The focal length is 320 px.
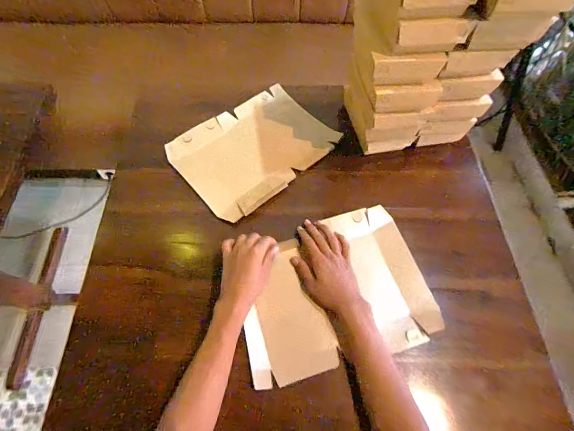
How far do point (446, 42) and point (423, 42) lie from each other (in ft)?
0.108

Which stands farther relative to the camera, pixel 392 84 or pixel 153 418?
pixel 392 84

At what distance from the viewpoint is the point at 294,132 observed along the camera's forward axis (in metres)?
0.715

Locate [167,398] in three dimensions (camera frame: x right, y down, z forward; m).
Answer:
(-0.162, 0.247, 0.426)

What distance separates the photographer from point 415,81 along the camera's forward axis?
49.9 cm

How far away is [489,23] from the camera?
423 millimetres

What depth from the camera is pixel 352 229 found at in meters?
0.616

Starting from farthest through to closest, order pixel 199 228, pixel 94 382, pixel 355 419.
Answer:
pixel 199 228, pixel 355 419, pixel 94 382

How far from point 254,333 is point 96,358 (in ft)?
0.736

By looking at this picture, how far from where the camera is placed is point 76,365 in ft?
1.324

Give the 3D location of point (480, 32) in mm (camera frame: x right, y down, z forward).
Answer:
(270, -255, 440)

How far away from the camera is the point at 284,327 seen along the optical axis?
1.758 ft

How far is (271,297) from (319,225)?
0.162 m

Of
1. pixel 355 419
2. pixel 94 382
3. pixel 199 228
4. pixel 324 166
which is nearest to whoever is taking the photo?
pixel 94 382

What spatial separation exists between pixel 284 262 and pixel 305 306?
8.6 cm

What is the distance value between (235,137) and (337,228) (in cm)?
30.8

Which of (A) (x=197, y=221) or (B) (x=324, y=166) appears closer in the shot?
(A) (x=197, y=221)

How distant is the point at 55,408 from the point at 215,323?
0.674 feet

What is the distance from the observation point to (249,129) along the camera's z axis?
2.380ft

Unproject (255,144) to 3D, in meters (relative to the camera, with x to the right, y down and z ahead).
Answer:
(-0.069, -0.158, 0.705)

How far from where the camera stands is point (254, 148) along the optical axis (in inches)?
27.51

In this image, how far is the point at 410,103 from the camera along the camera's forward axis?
1.745 ft

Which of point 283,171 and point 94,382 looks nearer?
point 94,382
